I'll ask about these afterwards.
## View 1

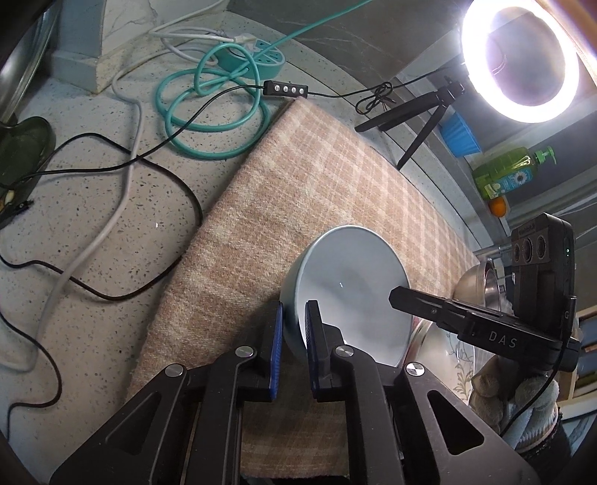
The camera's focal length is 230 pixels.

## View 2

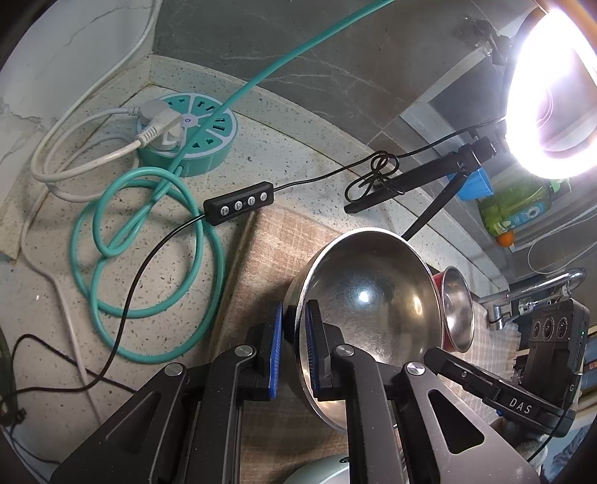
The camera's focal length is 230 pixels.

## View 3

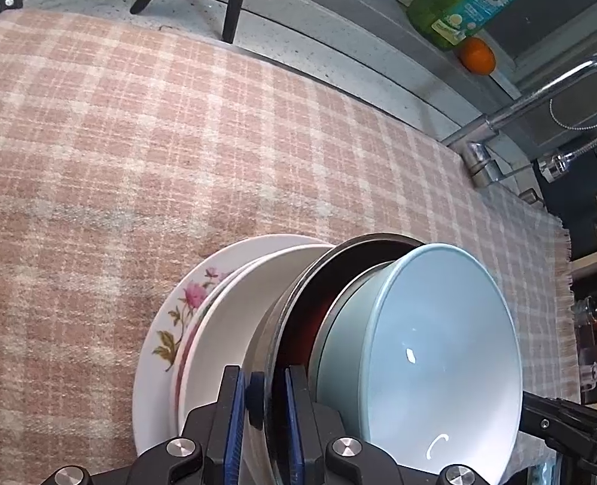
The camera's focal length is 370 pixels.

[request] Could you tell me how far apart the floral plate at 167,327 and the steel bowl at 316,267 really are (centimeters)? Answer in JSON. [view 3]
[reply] {"answer_cm": 8}
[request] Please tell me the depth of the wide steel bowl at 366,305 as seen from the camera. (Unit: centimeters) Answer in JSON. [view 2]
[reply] {"answer_cm": 18}
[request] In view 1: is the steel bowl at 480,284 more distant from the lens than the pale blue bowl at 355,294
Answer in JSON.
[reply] {"answer": true}
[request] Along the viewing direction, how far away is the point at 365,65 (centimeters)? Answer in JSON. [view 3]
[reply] {"answer_cm": 50}
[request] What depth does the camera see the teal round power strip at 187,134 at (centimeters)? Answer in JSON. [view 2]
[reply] {"answer_cm": 19}
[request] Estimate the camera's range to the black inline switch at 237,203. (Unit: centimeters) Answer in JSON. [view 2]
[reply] {"answer_cm": 19}
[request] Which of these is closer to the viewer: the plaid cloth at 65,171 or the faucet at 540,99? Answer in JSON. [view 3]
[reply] {"answer": "plaid cloth"}
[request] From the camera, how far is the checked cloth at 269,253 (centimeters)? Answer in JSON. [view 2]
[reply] {"answer_cm": 19}
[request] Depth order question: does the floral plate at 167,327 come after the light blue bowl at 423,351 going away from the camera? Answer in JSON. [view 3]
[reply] {"answer": true}
